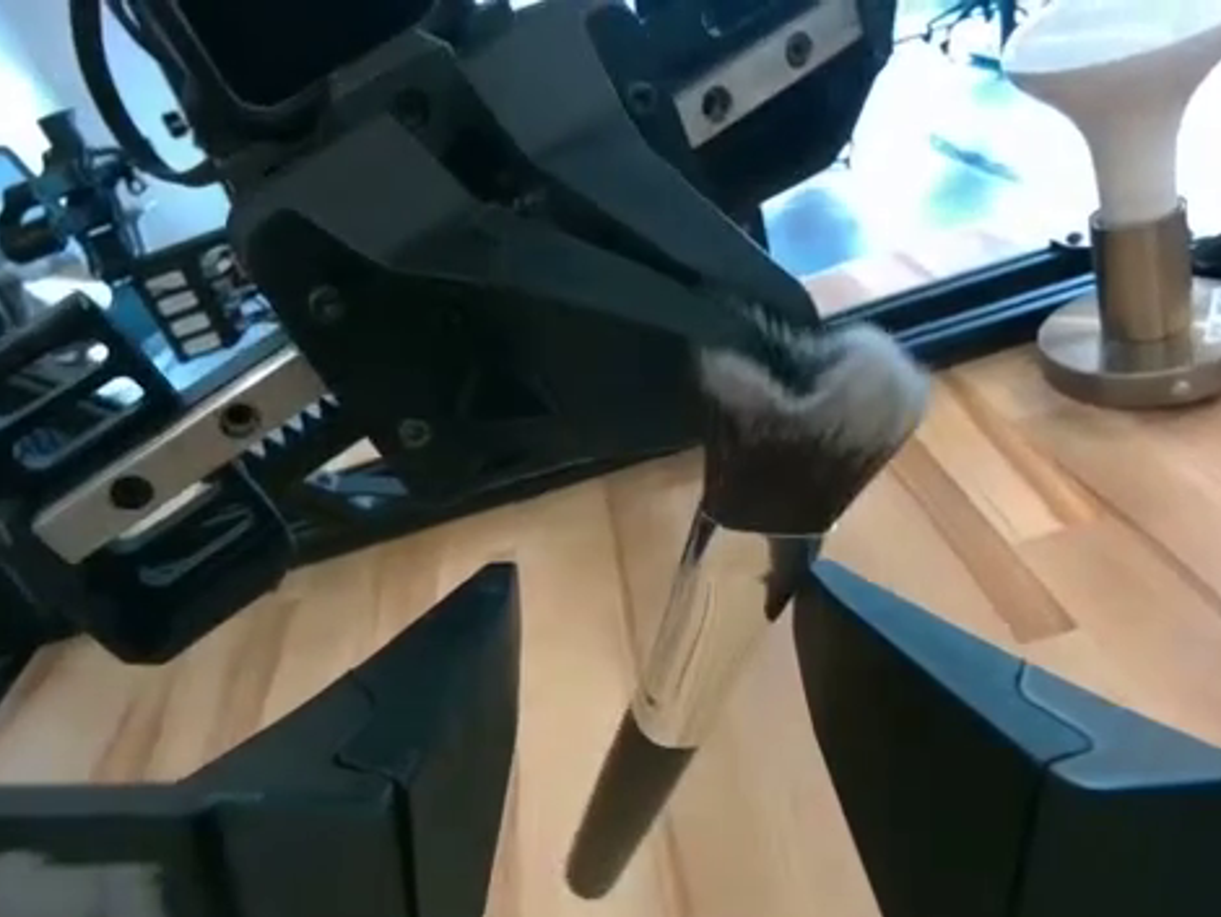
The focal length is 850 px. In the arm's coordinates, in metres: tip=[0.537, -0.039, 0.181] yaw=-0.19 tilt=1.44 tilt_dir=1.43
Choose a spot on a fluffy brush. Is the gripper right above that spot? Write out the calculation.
Fluffy brush: pixel (814, 393)
Spot straight below the gripper: (674, 602)
Error right in the image ~ 0.022 m
Error up in the image ~ -0.008 m (measured in the arm's xy plane; from this camera angle, the point appears above the landing spot)
Image right, in the arm's axes = (cos(yaw), sin(yaw)) = (cos(-0.19), sin(-0.19)) = (0.982, -0.189)
Image up, in the arm's axes = (-sin(yaw), cos(yaw)) = (0.189, 0.982)
Move = error right * image right + error up * image up = 0.022 * (0.982, -0.189) + (-0.008) * (0.189, 0.982) = (0.020, -0.012) m
Goal = tip + move = (0.537, -0.039) + (0.020, -0.012) = (0.557, -0.051) m
Length of the move = sqrt(0.020**2 + (-0.012)**2) = 0.023 m
Lined up (within 0.02 m)? 0.023 >= 0.02, so no
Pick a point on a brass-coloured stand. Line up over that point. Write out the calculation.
Brass-coloured stand: pixel (1159, 341)
Spot straight below the gripper: (674, 602)
Error right in the image ~ 0.221 m
Error up in the image ~ 0.291 m
Image right, in the arm's axes = (cos(yaw), sin(yaw)) = (cos(-0.19), sin(-0.19)) = (0.982, -0.189)
Image up, in the arm's axes = (-sin(yaw), cos(yaw)) = (0.189, 0.982)
Move = error right * image right + error up * image up = 0.221 * (0.982, -0.189) + 0.291 * (0.189, 0.982) = (0.272, 0.244) m
Goal = tip + move = (0.537, -0.039) + (0.272, 0.244) = (0.809, 0.205) m
Length of the move = sqrt(0.272**2 + 0.244**2) = 0.365 m
Lined up to begin with (within 0.02 m)? 0.365 >= 0.02, so no
